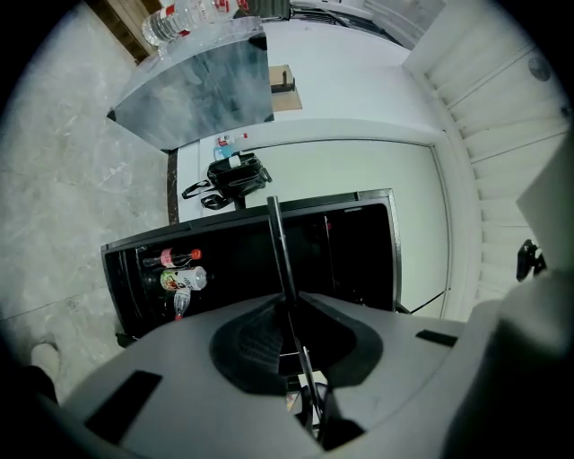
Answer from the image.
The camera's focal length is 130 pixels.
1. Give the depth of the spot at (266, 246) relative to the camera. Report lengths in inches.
23.5in or so.
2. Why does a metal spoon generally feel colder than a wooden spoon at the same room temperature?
Metal conducts heat away from the hand more quickly than wood does.
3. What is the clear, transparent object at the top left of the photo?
It is a clear plastic bottle.
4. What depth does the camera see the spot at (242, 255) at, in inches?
It's roughly 23.0in from the lens.
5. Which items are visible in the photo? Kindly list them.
Bottles, a dark compartment, a grey box-like object, a black strapped item, a gripper, a shoe
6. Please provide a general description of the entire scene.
The photo is a wide-angle indoor view in which part of a gripper occupies the lower portion. A long, dark, open compartment holding a few bottles lies across the centre, with a grey box-like object above it. A pale, marbled floor is visible on the left and white surfaces are visible on the right.
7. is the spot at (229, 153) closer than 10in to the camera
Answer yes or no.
no
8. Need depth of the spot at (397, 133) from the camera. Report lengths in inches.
34.5in.
